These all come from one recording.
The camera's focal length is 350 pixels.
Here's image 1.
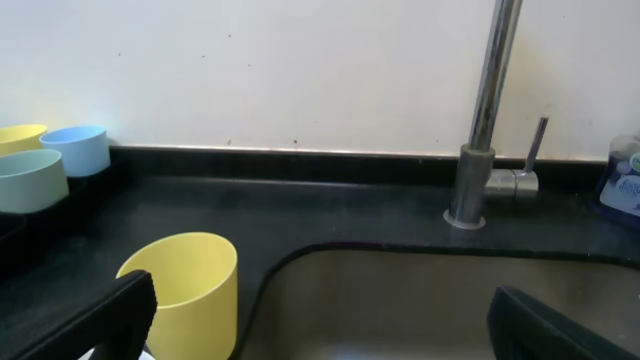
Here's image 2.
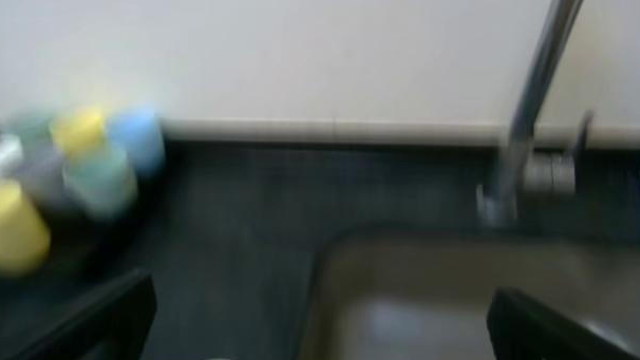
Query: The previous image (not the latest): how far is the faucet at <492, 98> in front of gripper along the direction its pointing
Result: roughly 286 mm
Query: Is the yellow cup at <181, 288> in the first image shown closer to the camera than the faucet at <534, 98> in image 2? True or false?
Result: true
